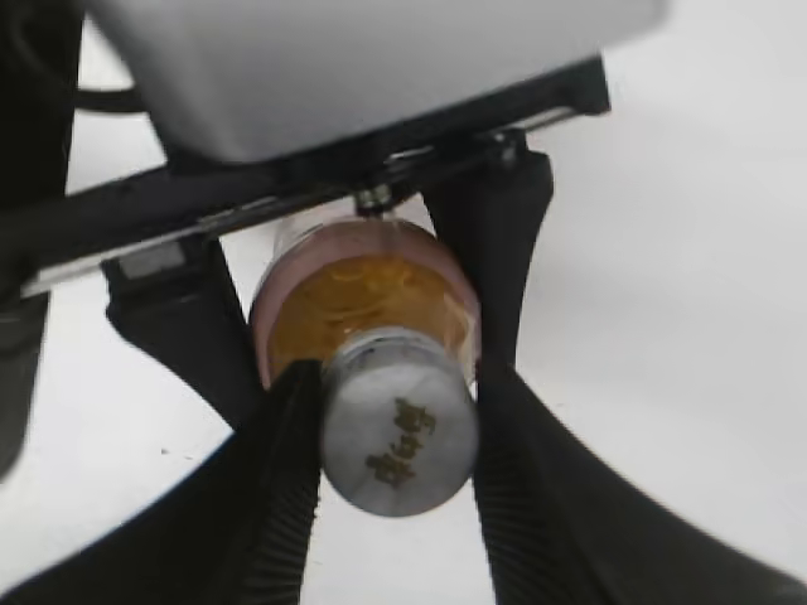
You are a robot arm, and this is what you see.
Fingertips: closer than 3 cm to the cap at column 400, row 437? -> yes
